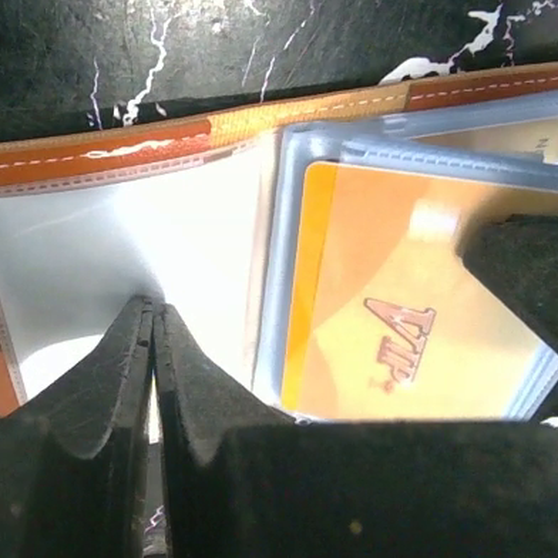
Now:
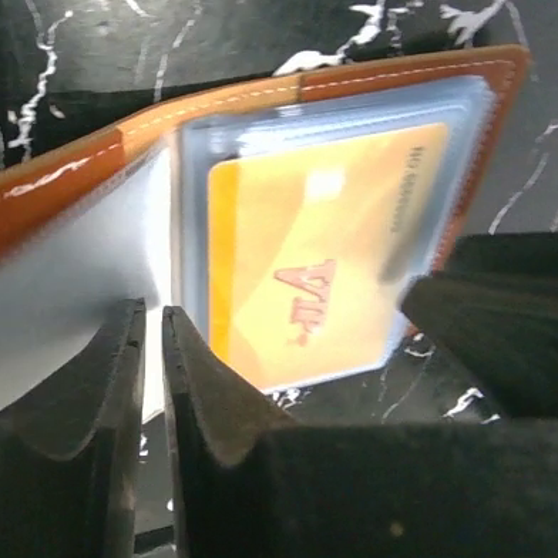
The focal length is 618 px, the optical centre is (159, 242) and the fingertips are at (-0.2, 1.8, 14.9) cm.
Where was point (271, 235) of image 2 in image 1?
[363, 255]
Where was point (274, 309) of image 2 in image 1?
[358, 342]
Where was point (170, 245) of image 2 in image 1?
[254, 250]
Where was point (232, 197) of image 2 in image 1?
[326, 204]
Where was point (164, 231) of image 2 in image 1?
[250, 236]
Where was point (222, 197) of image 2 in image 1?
[314, 203]
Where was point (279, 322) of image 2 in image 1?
[364, 358]
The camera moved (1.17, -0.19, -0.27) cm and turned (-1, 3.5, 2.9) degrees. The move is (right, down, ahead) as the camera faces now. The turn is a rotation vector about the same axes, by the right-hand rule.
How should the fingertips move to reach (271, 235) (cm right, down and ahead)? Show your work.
Same point in image 1: (363, 255)
Lens distortion: small
Corrected for the turn = (363, 255) rotated by (1, -3.5, -2.9) degrees = (322, 235)
Disparity in x = 322 - 271 = 51 px
Pixels from centre = 322 - 159 = 163 px
Depth = (focal length * move right - pixels from centre * move ahead) / disparity = (618 * 1.17 - 163 * (-0.27)) / 51 = (723.06 - (-44.01)) / 51 = 767.07 / 51 = 15.0 cm
Right of the camera = (x - centre x) * depth / focal length = (271 - 159) * 15.0 / 618 = 2.7 cm
Down from the camera = (y - centre y) * depth / focal length = (235 - 242) * 15.0 / 618 = -0.2 cm
Offset = (right, down, depth) - fingertips = (2.7, -0.2, 15.0) - (-0.2, 1.8, 14.9) = (2.9, -2.0, 0.1) cm
Would the fingertips close on that exact spot? no
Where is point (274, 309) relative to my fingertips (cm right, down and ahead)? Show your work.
Same point in image 1: (358, 342)
Lens distortion: small
Corrected for the turn = (358, 342) rotated by (1, -3.5, -2.9) degrees = (321, 320)
Disparity in x = 321 - 274 = 47 px
Pixels from centre = 321 - 159 = 162 px
Depth = (focal length * move right - pixels from centre * move ahead) / disparity = (618 * 1.17 - 162 * (-0.27)) / 47 = (723.06 - (-43.74)) / 47 = 766.8 / 47 = 16.3 cm
Right of the camera = (x - centre x) * depth / focal length = (274 - 159) * 16.3 / 618 = 3.0 cm
Down from the camera = (y - centre y) * depth / focal length = (309 - 242) * 16.3 / 618 = 1.8 cm
Offset = (right, down, depth) - fingertips = (3.0, 1.8, 16.3) - (-0.2, 1.8, 14.9) = (3.2, 0.0, 1.4) cm
Would the fingertips close on that exact spot? maybe
